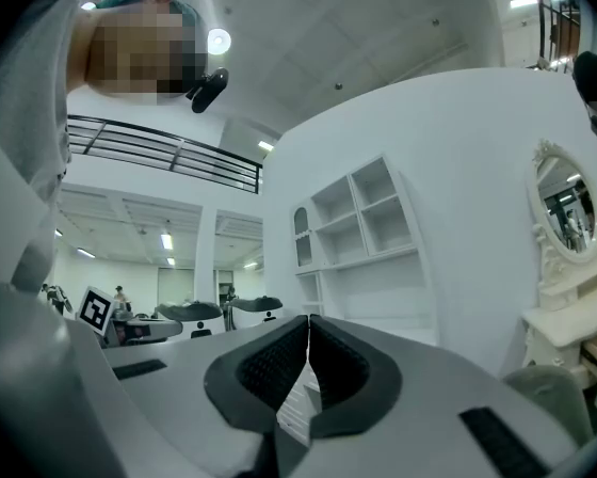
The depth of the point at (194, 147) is 222.5 centimetres.
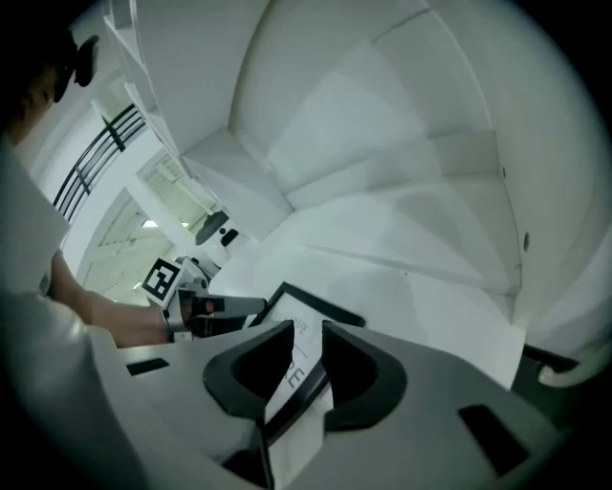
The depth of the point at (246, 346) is 6.4 centimetres.
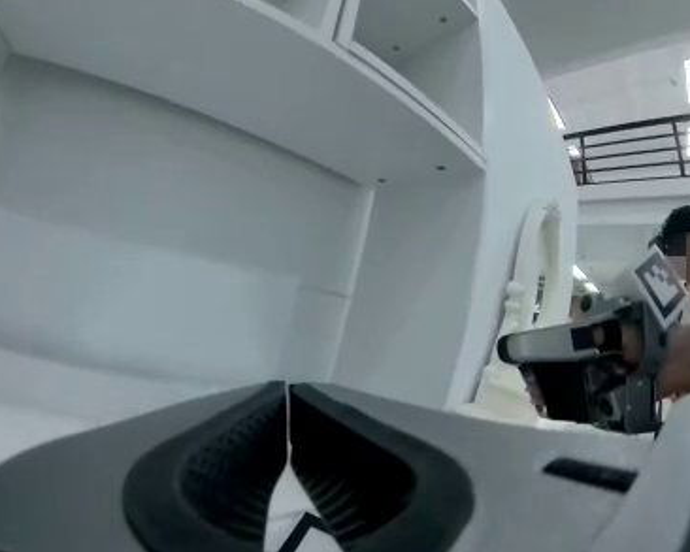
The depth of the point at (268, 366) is 50.0 centimetres.
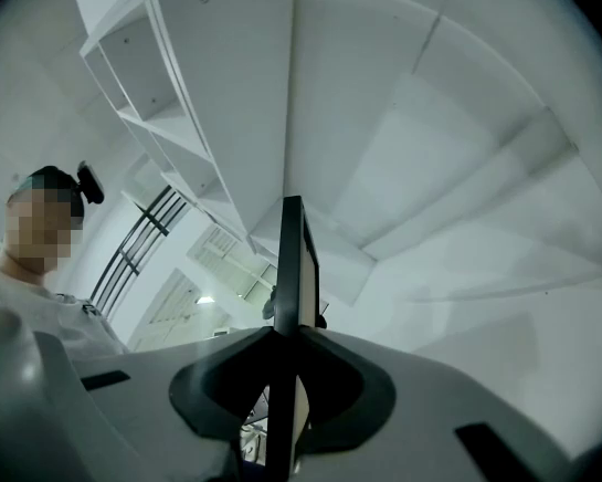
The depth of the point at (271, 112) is 32.9 centimetres.
